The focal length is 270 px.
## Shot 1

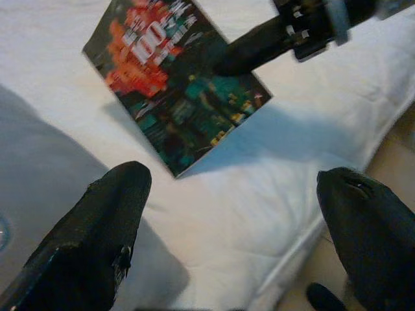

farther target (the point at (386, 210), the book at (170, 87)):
book at (170, 87)
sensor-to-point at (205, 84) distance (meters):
0.276
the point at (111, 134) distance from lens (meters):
0.375
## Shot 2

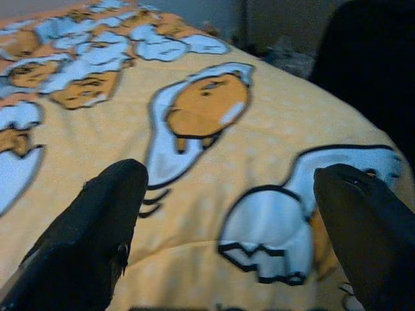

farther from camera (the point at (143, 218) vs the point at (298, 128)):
point at (298, 128)
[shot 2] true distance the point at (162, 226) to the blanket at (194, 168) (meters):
0.072
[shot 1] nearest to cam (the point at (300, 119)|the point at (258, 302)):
point at (258, 302)
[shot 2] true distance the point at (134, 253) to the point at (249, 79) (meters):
0.299
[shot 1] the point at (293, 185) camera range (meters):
0.346
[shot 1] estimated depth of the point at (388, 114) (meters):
0.464
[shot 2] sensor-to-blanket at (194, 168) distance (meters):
0.297
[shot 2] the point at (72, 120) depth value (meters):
0.389
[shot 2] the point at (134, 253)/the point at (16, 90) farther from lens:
point at (16, 90)
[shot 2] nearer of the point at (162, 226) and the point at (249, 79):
point at (162, 226)
